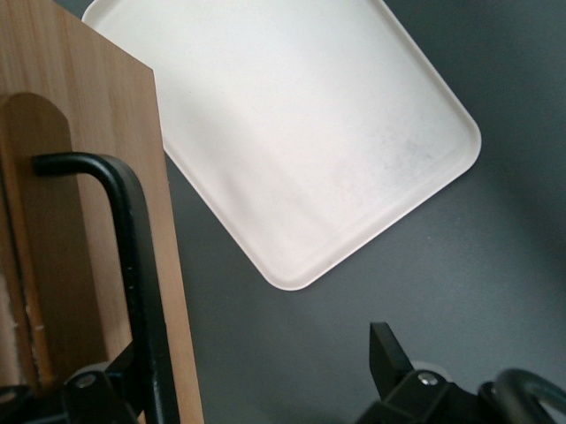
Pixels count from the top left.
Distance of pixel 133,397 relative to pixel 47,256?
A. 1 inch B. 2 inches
B
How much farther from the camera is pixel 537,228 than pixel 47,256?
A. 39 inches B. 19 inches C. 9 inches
C
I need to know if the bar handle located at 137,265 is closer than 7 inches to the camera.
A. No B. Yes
B
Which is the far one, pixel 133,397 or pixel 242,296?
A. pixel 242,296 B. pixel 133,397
A
